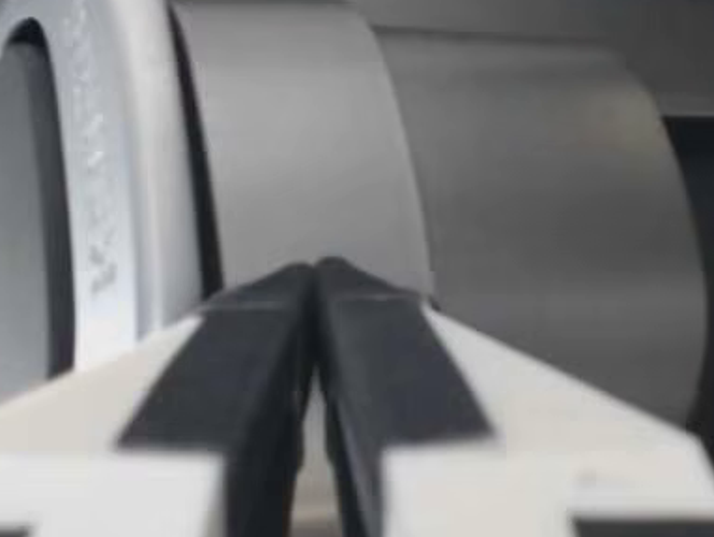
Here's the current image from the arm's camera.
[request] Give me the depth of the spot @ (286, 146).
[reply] Around 15.2 centimeters.
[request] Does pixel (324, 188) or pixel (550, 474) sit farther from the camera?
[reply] The farther one is pixel (324, 188).
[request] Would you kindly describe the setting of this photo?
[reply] It is a close-up view of smooth, grey, metallic-looking curved surfaces, with little of the wider surroundings visible.
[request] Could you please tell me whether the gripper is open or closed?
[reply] Closed, or nearly so
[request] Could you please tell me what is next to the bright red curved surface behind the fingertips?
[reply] The curved surface behind the fingertips is grey, not red, and there is a pale ring with raised markings to its left.
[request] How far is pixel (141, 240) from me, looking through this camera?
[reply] Maybe 14.1 centimeters.
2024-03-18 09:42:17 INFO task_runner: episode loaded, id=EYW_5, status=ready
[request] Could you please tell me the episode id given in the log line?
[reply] EYW_5
